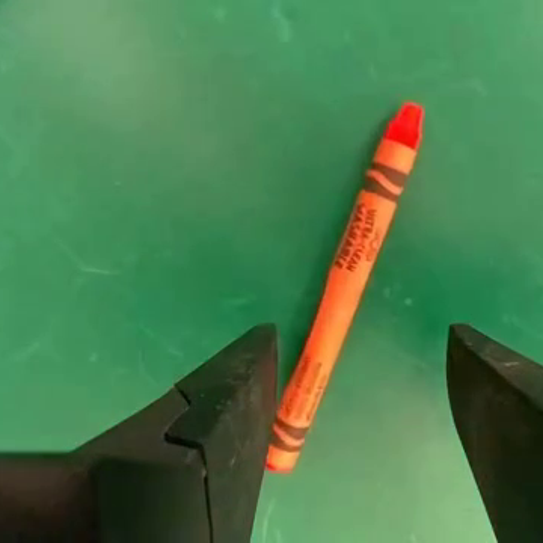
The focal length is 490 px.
The gripper, to aim squarely at the orange crayon, must move in the image up.
